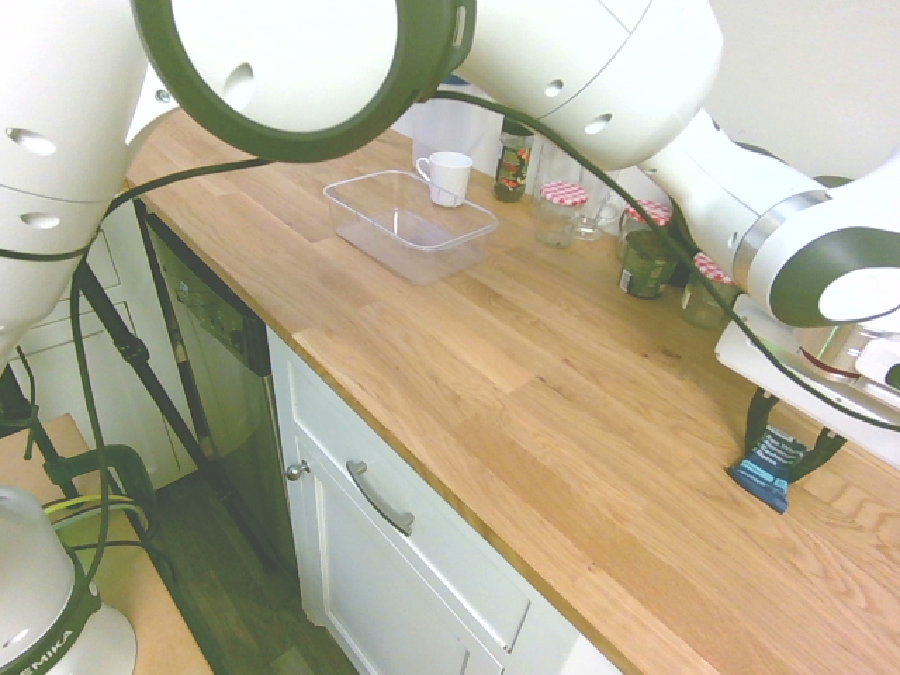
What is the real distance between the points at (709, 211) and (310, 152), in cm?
37.1
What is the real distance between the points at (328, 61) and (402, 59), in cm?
2.7
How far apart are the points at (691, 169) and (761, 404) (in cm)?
27.8
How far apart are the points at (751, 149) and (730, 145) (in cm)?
3.5
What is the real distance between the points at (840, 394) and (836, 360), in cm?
5.1
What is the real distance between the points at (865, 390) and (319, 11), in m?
0.52
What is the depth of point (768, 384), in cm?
54.7
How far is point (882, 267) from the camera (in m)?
0.36
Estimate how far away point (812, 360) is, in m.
0.49
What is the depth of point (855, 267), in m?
0.36
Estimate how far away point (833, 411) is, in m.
0.50
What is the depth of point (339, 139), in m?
0.20
